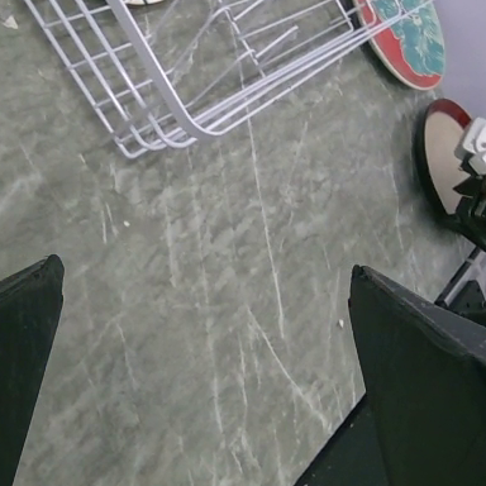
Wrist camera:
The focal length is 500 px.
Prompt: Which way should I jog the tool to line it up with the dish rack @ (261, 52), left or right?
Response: right

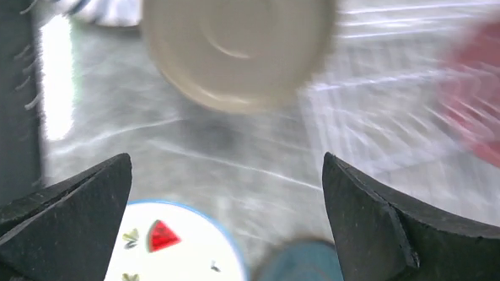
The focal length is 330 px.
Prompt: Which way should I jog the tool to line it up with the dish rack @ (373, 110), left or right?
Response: right

